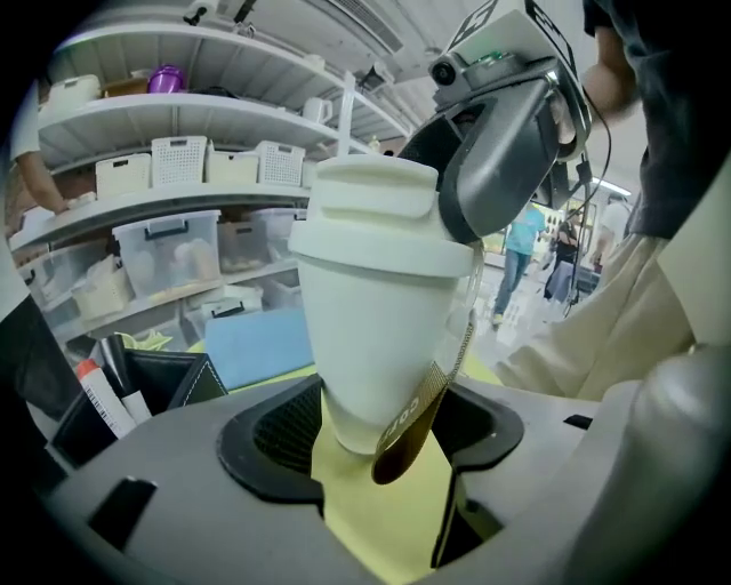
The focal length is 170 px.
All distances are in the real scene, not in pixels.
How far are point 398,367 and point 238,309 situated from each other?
1007 millimetres

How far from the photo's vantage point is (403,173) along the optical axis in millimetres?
52

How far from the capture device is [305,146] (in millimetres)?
1053

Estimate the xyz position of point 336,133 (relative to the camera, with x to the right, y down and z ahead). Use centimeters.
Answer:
(-23.0, -104.4, 88.7)

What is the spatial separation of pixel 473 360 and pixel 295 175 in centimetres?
111.9

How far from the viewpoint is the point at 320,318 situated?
79 mm

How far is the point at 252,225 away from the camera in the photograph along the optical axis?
696mm

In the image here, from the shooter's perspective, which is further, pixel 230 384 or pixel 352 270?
pixel 230 384

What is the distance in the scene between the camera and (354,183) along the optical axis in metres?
0.057

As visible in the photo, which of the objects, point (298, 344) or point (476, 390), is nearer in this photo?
point (476, 390)

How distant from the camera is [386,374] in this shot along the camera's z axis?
80 millimetres

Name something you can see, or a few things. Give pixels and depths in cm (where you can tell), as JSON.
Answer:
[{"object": "white tapered plastic bottle", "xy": [377, 343], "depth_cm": 7.3}, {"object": "brown-and-gold loop strap", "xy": [416, 423]}]

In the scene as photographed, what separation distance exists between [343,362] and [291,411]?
38 millimetres

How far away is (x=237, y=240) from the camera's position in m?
0.664

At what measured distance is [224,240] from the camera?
615mm

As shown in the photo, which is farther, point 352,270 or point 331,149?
point 331,149

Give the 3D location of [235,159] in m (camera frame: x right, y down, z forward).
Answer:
(-0.637, -0.624, 0.567)

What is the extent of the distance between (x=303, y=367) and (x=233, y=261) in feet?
2.558
